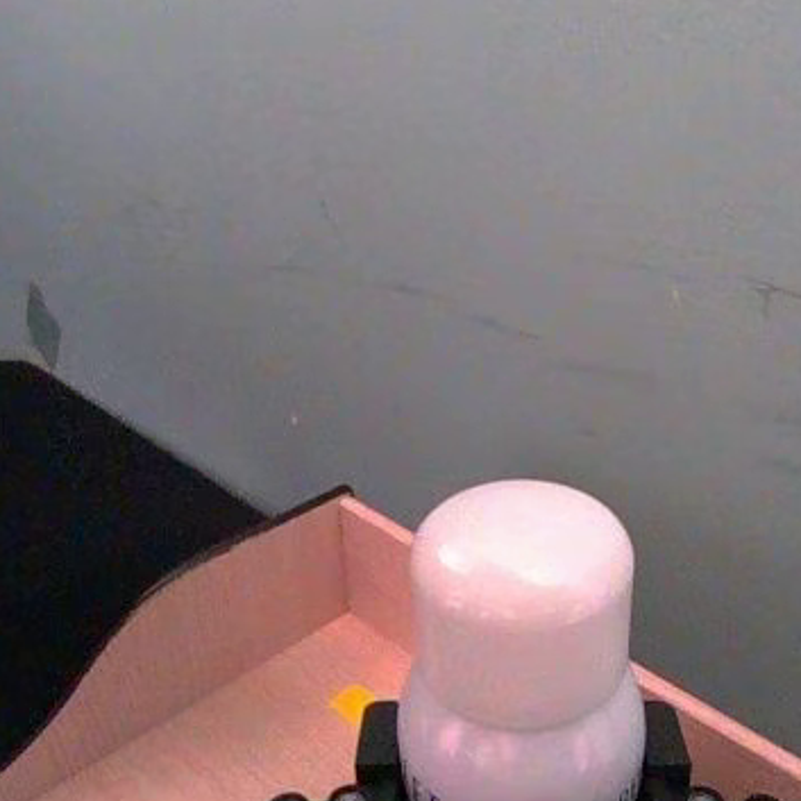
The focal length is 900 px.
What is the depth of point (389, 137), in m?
0.380
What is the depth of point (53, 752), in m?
0.281
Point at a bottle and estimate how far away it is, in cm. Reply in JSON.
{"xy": [520, 713], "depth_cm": 12.7}
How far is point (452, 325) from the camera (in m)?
0.398
